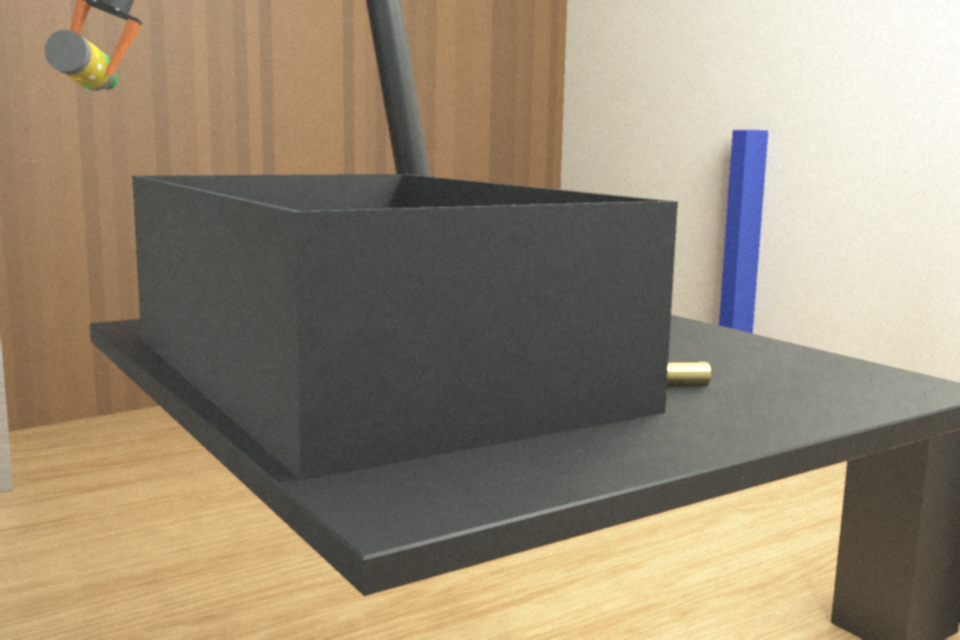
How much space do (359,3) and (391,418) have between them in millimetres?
3358

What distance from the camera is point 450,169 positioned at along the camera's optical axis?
167.84 inches

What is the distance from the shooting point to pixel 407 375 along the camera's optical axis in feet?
2.621

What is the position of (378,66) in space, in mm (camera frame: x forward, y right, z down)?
(1447, -158, -395)

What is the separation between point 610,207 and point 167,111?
9.488 ft

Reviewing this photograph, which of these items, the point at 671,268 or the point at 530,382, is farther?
the point at 671,268

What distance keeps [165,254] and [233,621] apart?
1.180 m

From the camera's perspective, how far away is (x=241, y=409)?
2.915ft

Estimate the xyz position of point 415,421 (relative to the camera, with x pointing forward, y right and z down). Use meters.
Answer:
(0.811, -0.056, 0.089)

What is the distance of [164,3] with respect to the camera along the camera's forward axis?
3.329m

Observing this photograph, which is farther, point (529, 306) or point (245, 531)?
point (245, 531)

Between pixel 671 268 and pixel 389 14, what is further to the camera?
pixel 389 14

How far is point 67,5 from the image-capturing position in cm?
312.8

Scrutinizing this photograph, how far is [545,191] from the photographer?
3.628ft

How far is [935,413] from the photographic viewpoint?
996mm

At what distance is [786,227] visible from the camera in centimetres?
375.8

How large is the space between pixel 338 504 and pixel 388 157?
3.442 metres
